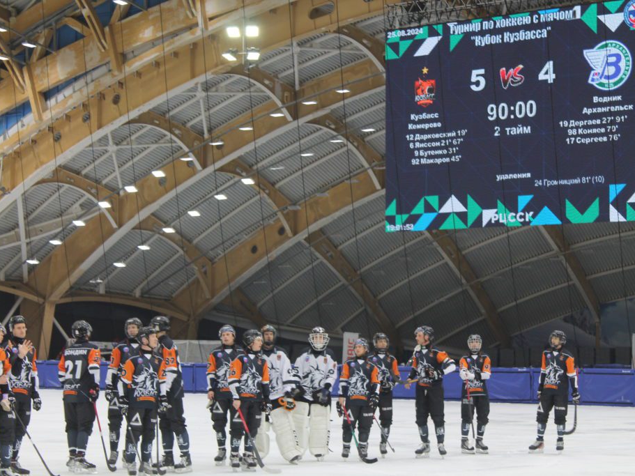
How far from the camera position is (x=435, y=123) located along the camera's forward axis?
1013 inches

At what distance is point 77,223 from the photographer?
143 ft

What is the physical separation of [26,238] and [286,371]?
106 feet

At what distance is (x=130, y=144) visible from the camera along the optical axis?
39341 mm

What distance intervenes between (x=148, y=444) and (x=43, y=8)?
25.0 m

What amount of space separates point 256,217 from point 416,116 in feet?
77.3

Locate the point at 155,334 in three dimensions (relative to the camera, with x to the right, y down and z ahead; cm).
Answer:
(-199, 119, 1277)

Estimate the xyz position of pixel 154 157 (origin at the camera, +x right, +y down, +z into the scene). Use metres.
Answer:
(-6.64, -3.29, 42.25)

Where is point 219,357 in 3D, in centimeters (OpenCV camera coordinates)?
(-130, 160, 1387)

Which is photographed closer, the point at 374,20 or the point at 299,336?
the point at 374,20

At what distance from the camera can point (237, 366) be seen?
13.5m

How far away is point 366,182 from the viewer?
149ft

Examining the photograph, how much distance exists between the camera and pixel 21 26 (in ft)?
115

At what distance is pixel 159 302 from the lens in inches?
2116

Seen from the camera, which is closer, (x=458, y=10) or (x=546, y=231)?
(x=458, y=10)

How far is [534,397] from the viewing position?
1189 inches

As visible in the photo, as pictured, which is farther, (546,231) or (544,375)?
(546,231)

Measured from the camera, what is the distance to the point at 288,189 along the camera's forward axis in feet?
153

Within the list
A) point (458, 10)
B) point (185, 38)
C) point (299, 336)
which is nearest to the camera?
point (458, 10)

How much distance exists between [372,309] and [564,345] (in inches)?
1563

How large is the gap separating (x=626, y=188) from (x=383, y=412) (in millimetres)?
10962

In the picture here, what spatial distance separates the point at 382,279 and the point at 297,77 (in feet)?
65.5

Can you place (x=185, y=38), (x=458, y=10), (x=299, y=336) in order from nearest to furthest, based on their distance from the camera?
(x=458, y=10) < (x=185, y=38) < (x=299, y=336)
